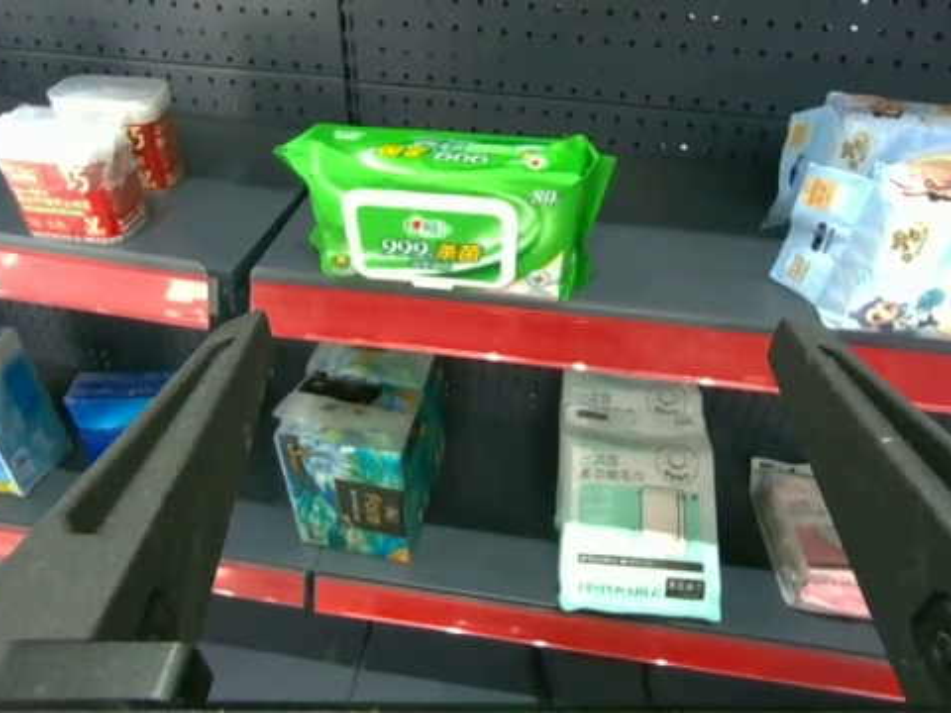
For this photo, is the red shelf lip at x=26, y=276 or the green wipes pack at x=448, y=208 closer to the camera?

green wipes pack

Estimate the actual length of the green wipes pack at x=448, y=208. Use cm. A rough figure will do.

19

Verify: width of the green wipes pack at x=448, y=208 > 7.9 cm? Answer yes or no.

yes

